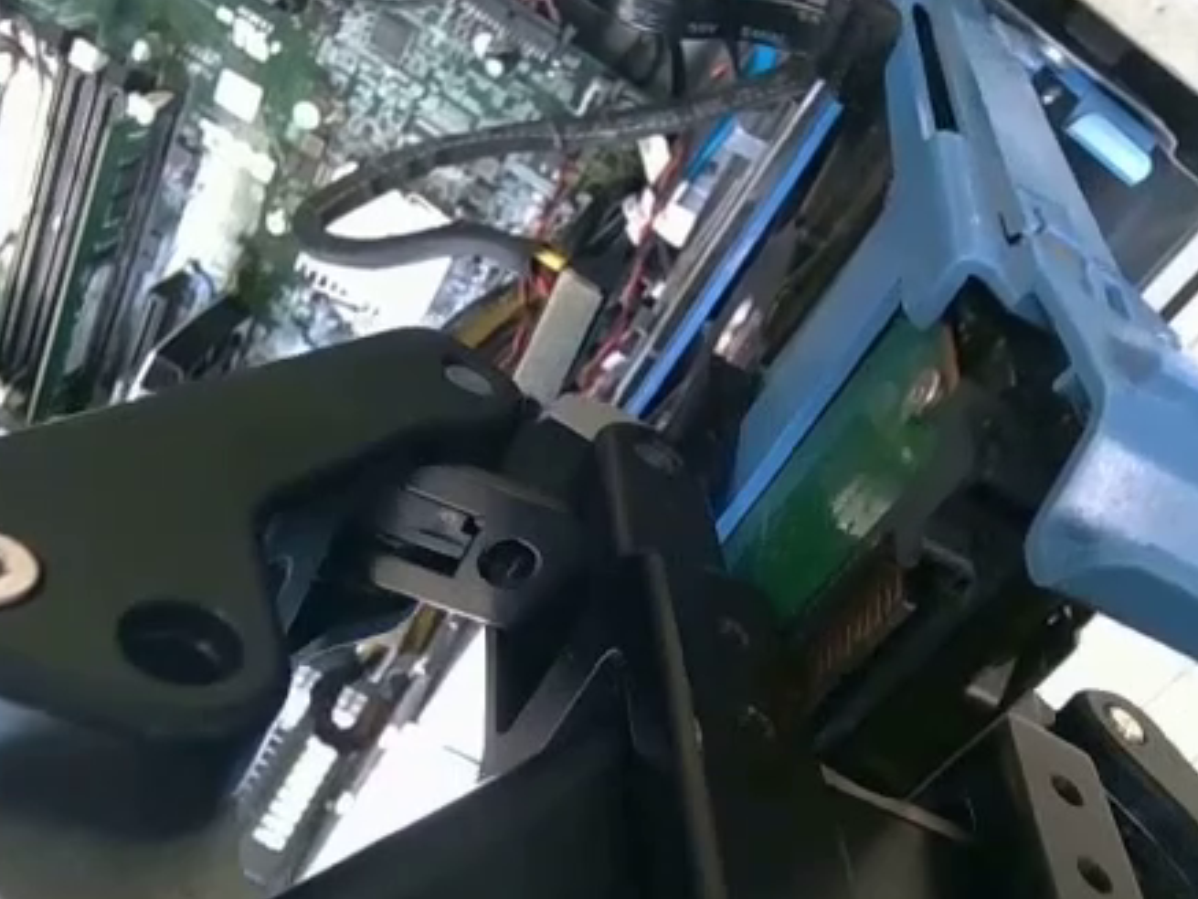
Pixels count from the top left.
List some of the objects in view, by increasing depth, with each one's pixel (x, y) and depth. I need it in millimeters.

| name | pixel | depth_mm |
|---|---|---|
| black cable | [407, 165] | 212 |
| black cable | [673, 53] | 327 |

